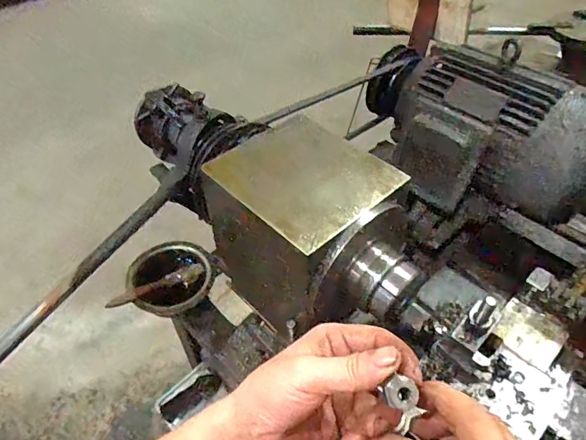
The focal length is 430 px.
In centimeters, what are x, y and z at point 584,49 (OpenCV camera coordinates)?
(74.8, -43.9, 111.5)

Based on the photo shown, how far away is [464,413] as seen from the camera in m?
0.213

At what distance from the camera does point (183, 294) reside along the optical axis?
27.03 inches

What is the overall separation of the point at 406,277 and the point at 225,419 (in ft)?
0.759

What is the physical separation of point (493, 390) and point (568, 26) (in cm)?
110.7

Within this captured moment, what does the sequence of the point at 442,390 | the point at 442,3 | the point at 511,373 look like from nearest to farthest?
1. the point at 442,390
2. the point at 511,373
3. the point at 442,3

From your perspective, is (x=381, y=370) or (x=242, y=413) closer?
(x=381, y=370)

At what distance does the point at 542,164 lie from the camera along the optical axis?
57.5cm

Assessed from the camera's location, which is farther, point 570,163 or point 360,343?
point 570,163

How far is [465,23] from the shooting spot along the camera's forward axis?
83.0 cm

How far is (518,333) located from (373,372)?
316mm

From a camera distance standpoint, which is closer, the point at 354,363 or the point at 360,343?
the point at 354,363

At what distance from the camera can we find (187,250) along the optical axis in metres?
0.703

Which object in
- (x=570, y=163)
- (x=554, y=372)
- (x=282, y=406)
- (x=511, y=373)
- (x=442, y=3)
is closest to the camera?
(x=282, y=406)

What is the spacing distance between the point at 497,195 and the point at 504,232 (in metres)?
0.053

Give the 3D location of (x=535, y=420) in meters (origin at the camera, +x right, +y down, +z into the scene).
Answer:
(0.214, 0.177, 0.383)

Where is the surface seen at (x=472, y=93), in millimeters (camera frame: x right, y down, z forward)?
(255, -180, 619)

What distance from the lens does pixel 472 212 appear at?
62.6 cm

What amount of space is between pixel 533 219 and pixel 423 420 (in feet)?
1.434

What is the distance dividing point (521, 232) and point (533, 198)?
48 millimetres

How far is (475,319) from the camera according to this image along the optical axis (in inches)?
15.54

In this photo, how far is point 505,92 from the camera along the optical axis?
60.8cm

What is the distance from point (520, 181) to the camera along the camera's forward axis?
1.938 ft
